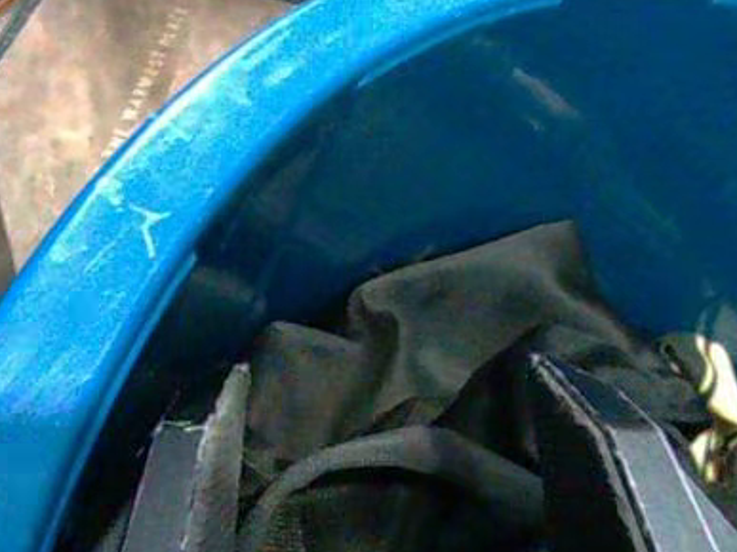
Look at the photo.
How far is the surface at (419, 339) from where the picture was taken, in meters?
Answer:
0.180 meters.
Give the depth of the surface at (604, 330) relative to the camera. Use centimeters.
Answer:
19.5 centimeters.
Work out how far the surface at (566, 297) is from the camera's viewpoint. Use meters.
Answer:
0.193 meters.
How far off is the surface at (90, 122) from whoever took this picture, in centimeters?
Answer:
82.4 centimeters.
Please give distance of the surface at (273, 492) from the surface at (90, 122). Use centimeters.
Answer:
78.6 centimeters.
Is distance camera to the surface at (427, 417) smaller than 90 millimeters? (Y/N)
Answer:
N.
